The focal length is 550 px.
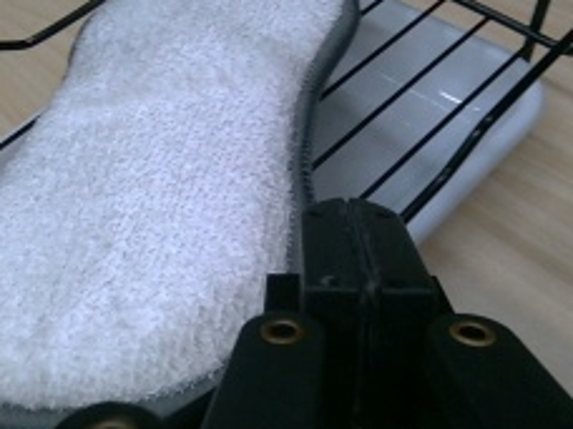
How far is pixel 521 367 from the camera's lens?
6.2 centimetres

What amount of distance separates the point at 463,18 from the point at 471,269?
0.380ft

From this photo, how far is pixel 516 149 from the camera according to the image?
0.191 m

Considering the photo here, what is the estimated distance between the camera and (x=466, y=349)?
0.065 m

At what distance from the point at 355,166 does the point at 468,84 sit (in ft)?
0.155

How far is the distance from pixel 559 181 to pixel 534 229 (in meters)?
0.021

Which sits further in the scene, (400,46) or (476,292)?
(400,46)

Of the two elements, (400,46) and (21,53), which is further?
(21,53)

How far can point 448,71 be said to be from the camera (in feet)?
0.616

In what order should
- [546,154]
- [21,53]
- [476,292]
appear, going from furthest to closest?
[21,53] → [546,154] → [476,292]

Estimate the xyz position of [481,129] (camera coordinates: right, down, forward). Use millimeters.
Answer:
(50, -22, 140)

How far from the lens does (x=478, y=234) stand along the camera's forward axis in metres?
0.176

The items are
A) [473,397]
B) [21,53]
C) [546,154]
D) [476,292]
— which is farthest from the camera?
[21,53]

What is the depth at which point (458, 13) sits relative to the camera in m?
0.229

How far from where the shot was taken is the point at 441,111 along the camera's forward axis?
0.597 ft

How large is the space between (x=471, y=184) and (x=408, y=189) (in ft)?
0.062

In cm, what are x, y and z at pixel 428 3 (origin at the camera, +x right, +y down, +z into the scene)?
(6.1, -9.1, 23.2)

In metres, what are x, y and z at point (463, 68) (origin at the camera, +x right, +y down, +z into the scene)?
(0.061, -0.050, 0.186)

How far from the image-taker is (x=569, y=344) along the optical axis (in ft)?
0.507

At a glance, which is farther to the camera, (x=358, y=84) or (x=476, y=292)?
(x=358, y=84)

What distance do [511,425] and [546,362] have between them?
0.113m

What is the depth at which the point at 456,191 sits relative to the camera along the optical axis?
16.2cm
